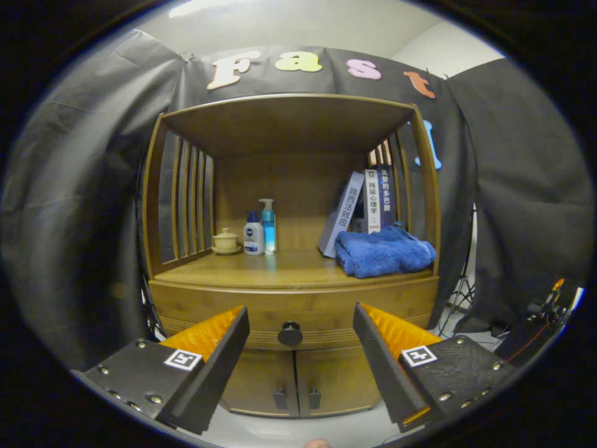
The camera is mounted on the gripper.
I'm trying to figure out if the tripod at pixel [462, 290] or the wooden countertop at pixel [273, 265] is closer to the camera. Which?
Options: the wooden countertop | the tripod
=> the wooden countertop
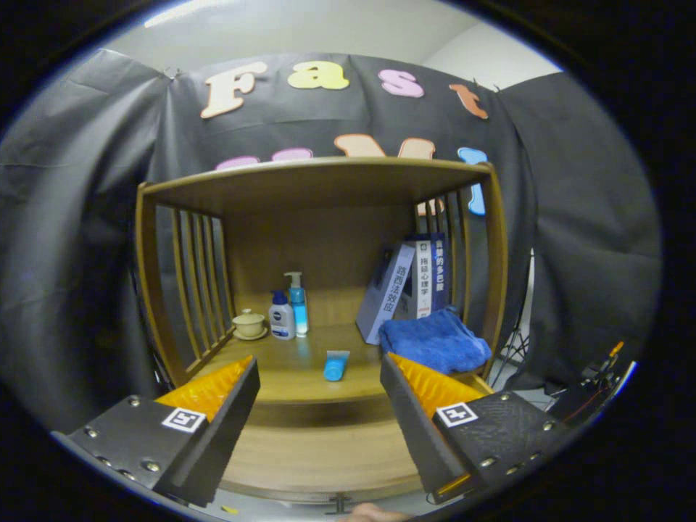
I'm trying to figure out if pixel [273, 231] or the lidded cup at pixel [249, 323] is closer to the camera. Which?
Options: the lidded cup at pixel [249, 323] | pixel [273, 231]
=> the lidded cup at pixel [249, 323]
